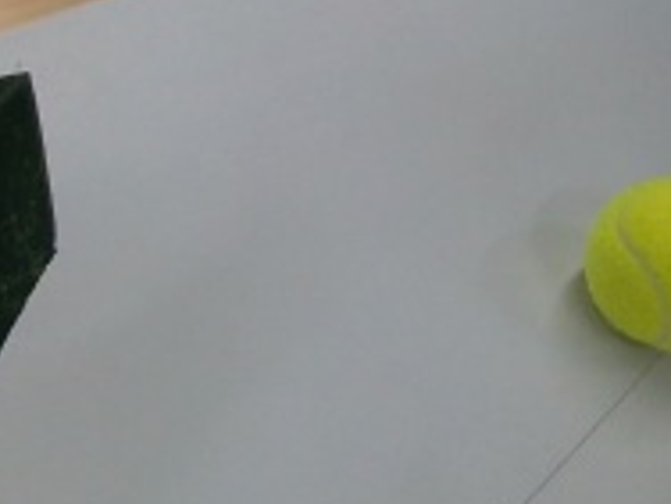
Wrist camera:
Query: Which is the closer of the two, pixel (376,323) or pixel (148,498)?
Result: Should be pixel (148,498).
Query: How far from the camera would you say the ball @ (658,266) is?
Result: Close to 27 centimeters.
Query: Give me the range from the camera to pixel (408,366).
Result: The depth is 29 centimeters.
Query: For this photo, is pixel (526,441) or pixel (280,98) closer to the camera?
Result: The nearer one is pixel (526,441).
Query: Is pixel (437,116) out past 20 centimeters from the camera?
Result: yes
